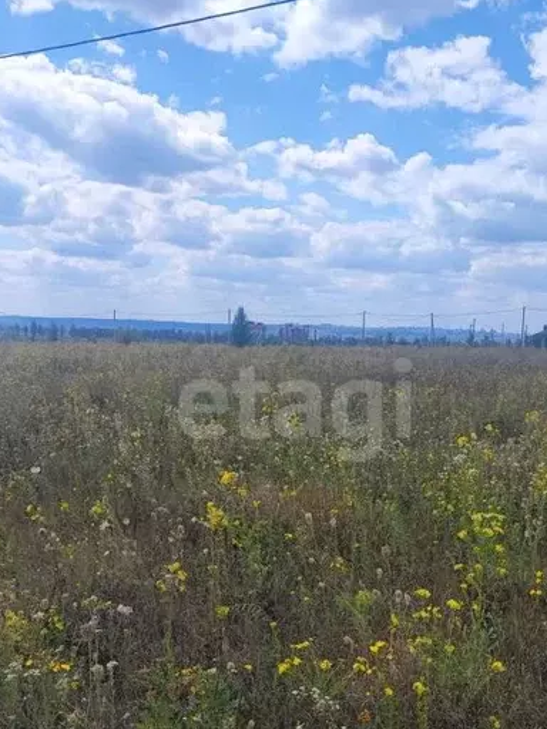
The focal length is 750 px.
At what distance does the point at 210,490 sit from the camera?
5182 mm

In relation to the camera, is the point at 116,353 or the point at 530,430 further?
the point at 116,353

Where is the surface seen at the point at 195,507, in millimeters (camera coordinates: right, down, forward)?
(-524, 973, 5023)

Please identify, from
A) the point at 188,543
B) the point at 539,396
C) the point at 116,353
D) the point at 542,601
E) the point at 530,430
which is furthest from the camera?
the point at 116,353

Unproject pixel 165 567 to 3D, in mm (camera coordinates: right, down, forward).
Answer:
(-597, 1131, 4111)

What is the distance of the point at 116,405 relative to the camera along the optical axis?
8.44m

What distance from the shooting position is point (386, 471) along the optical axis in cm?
540

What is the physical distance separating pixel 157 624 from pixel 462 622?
1489 mm

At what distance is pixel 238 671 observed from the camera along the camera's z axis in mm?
3212

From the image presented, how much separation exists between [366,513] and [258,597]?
1.08 meters

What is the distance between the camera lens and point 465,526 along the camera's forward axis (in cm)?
432

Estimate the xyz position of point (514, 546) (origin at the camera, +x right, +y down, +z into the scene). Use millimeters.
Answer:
(1366, 1029, 4131)

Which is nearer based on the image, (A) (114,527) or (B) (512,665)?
(B) (512,665)

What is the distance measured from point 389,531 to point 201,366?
26.1 feet

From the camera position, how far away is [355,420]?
7678 mm

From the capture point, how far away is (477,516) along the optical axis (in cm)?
409

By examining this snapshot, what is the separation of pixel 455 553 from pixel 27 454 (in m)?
3.99

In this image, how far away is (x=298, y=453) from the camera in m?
5.89

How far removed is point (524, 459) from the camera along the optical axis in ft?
18.8

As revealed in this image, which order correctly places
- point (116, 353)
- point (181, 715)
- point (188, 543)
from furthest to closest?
1. point (116, 353)
2. point (188, 543)
3. point (181, 715)

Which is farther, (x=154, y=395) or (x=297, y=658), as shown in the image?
(x=154, y=395)

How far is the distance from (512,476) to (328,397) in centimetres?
422

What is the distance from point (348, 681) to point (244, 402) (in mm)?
5422
